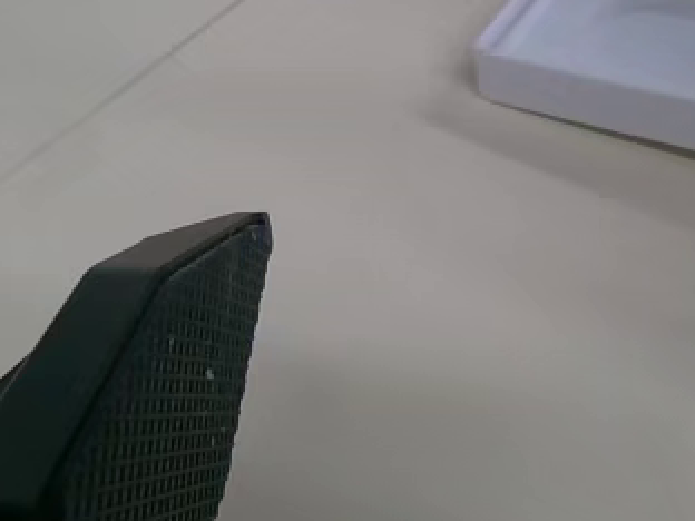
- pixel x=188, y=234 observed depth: 0.093 meters
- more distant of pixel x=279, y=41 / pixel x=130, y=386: Pixel x=279, y=41
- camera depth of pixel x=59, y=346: 0.073 meters
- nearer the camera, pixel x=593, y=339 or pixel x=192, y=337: Pixel x=192, y=337
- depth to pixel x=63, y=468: 0.063 meters
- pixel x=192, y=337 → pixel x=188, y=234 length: 0.014 meters
